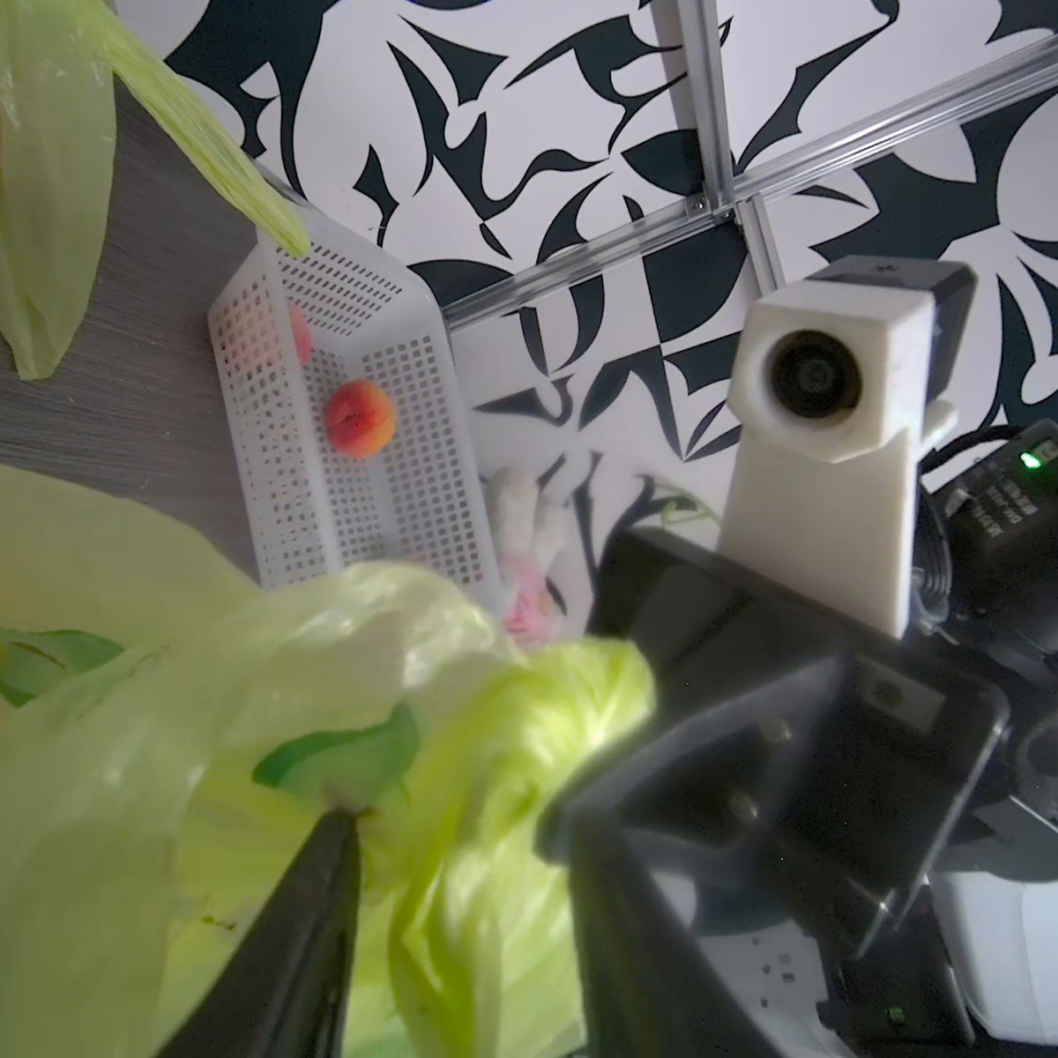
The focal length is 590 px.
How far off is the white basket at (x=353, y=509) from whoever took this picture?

About 59.3 cm

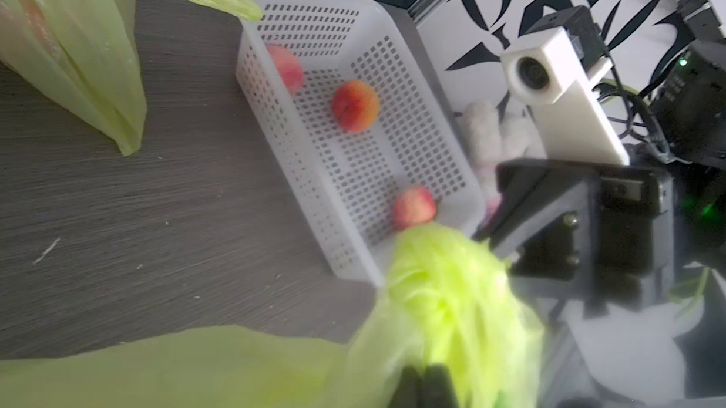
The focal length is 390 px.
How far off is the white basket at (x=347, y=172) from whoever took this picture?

About 55.5 cm

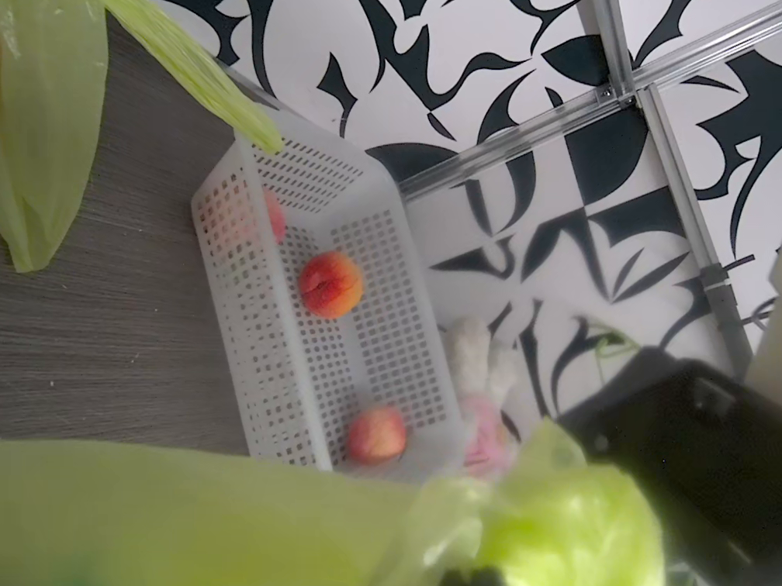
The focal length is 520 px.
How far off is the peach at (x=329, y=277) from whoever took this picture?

About 55.5 cm

